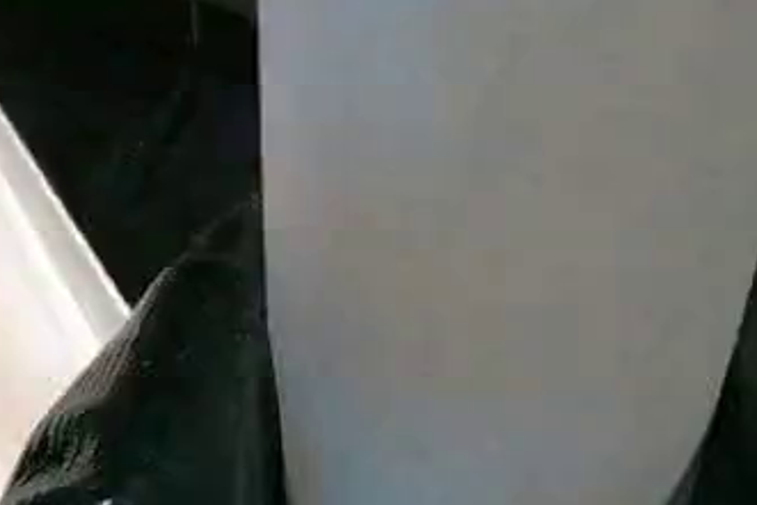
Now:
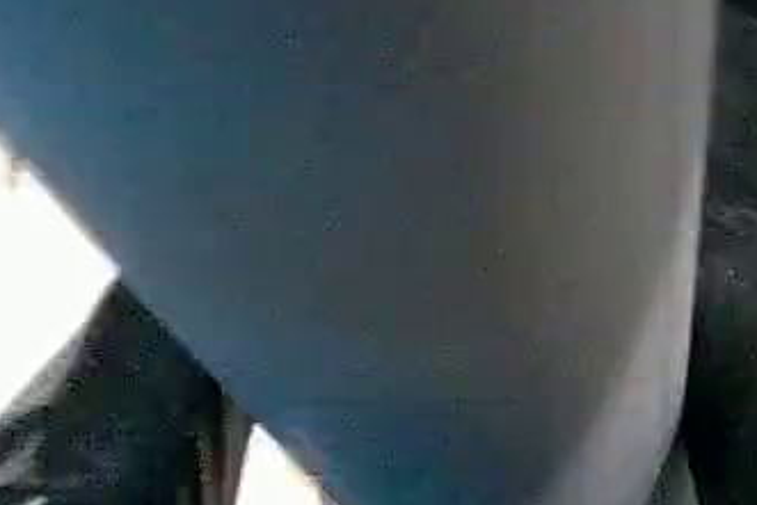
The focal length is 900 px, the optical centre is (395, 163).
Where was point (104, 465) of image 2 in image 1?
on the gripper
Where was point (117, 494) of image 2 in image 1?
on the gripper
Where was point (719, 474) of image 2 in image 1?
on the gripper
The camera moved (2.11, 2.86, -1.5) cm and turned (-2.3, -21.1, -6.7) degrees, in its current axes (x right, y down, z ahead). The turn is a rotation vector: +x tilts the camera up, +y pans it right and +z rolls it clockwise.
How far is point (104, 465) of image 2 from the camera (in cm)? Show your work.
Match in image 1: it moves with the camera, so can't triangulate
Estimated depth ≈ 6.2 cm
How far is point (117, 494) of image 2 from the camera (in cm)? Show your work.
Match in image 1: it moves with the camera, so can't triangulate
Estimated depth ≈ 6.1 cm
